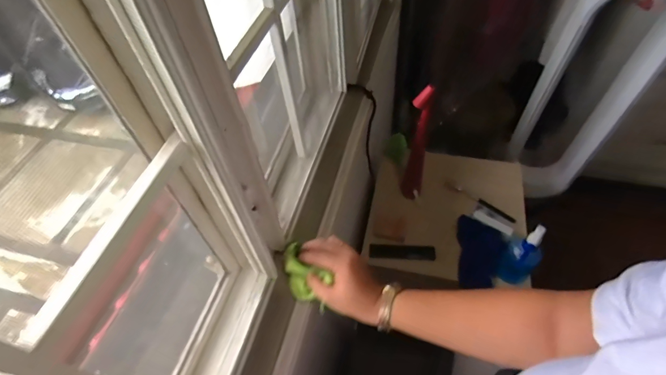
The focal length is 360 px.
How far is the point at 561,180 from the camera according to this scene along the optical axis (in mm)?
1208

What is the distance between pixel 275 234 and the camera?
475 mm

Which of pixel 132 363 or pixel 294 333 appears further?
pixel 294 333

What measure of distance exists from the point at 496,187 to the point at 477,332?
0.678 m

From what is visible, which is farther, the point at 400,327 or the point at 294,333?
the point at 294,333

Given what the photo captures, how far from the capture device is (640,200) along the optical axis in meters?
1.515

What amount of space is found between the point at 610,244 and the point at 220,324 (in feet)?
5.749

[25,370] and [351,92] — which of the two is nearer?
[25,370]

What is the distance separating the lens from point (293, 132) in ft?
1.879

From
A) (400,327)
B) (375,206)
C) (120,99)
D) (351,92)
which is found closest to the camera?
(120,99)

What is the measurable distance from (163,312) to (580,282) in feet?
5.697

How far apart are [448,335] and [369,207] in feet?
1.720

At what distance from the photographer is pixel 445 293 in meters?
0.444

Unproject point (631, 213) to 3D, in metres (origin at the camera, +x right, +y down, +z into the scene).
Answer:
(1.258, 0.109, 1.535)

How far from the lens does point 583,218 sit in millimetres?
1572

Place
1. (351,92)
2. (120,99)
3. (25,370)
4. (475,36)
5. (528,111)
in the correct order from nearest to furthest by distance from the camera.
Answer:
(25,370) < (120,99) < (351,92) < (528,111) < (475,36)

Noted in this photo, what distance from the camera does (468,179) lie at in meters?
1.016

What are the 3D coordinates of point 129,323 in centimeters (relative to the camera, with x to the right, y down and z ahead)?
(-29.6, 19.7, 52.9)

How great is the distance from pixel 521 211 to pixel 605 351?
2.586 ft

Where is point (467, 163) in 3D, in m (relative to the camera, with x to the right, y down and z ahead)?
(0.385, -0.069, 1.043)

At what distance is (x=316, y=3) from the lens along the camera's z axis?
60.8 centimetres

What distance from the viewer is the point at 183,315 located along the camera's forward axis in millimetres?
511

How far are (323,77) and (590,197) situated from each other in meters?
1.409
